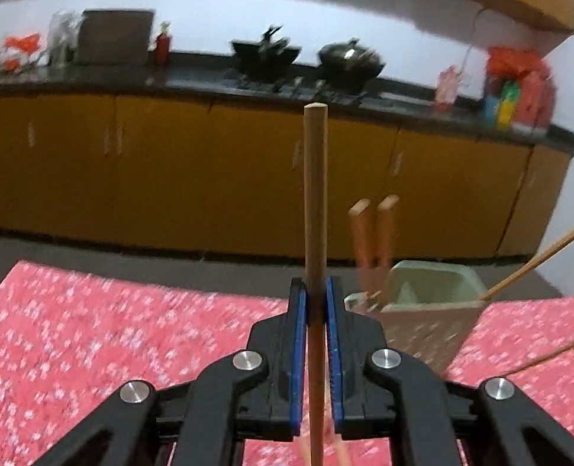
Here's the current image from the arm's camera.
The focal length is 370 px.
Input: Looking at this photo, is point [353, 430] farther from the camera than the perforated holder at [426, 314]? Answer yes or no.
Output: No
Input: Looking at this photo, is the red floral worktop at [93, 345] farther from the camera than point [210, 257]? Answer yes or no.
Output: No
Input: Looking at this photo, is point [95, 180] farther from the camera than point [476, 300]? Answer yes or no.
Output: Yes
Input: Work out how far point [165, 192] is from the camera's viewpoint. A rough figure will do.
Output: 1.4 m
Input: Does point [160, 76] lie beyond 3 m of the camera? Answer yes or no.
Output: No
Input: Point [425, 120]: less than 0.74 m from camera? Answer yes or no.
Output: No
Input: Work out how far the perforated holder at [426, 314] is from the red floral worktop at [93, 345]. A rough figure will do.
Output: 0.3 m
